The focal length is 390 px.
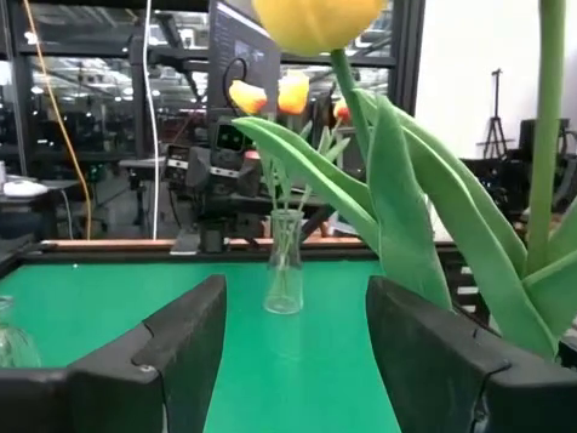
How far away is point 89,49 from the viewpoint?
3264 mm

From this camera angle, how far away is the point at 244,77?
4.526ft

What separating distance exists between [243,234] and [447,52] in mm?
3213

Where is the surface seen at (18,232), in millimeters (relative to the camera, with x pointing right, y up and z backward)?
(-1982, -116, -2750)

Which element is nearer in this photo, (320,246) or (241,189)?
(241,189)

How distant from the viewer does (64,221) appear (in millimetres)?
2213

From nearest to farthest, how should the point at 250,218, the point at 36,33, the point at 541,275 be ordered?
1. the point at 541,275
2. the point at 250,218
3. the point at 36,33

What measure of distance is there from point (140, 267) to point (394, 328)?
28.05 inches

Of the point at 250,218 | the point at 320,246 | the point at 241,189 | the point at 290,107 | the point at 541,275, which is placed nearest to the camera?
the point at 541,275

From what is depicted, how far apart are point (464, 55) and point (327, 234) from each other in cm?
301.0

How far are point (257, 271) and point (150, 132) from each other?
93.2 centimetres

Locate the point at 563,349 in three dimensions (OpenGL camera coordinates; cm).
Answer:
(28.3, -13.8, -41.9)

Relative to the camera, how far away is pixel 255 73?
146.4 cm

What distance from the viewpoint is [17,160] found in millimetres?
3235

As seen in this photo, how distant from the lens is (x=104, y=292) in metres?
0.61

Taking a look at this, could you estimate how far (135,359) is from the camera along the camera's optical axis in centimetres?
5.7

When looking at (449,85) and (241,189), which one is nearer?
(241,189)

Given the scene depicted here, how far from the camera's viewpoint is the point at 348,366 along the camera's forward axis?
17.69 inches

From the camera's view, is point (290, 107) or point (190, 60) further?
point (190, 60)

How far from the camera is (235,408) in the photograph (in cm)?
37.6

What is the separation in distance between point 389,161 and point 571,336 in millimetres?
445

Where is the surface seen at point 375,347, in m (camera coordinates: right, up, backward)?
(0.022, -0.033, -0.101)

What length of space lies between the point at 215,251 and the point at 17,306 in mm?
344
